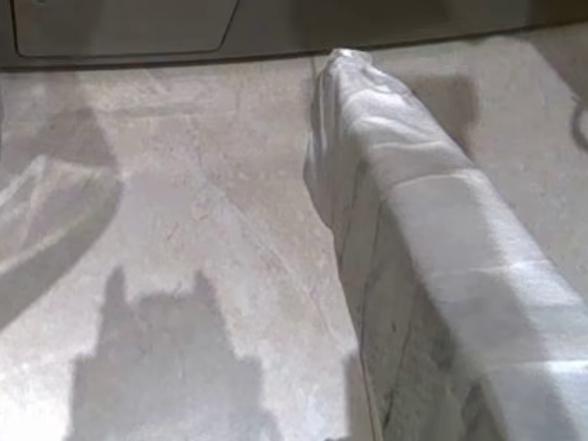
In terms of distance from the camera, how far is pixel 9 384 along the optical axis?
0.645 meters

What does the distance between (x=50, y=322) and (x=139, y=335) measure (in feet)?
0.222

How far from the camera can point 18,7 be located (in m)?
0.593

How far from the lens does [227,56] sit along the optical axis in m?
0.736

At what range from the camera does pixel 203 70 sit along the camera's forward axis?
2.460ft

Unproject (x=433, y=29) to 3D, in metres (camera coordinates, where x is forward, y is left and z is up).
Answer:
(0.766, -0.108, 0.156)

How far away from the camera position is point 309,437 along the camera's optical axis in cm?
69.2

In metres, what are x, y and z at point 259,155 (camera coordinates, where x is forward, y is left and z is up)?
(0.743, 0.031, 0.053)

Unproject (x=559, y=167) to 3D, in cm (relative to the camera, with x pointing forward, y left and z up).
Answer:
(80.0, -20.8, 4.6)

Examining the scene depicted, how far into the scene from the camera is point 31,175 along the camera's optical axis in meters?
0.690

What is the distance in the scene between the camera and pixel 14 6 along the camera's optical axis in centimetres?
59.2

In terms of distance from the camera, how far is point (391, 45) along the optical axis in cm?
77.9

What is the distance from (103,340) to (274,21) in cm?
27.4

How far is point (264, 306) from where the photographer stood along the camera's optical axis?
710mm
